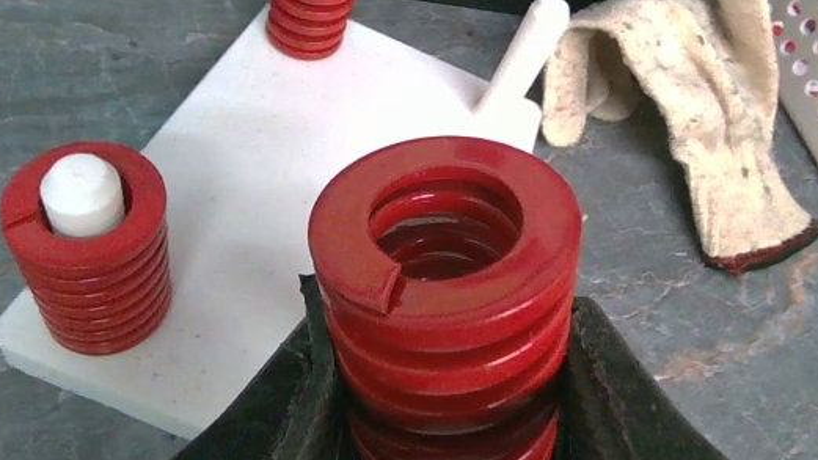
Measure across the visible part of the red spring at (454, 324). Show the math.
True size ≈ 2.8 cm
Edge pixels: (328, 324), (569, 324)
Size in pixels = 569 - 328 = 241 px
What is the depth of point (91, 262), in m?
0.120
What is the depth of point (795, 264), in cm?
26.8
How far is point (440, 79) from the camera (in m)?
0.252
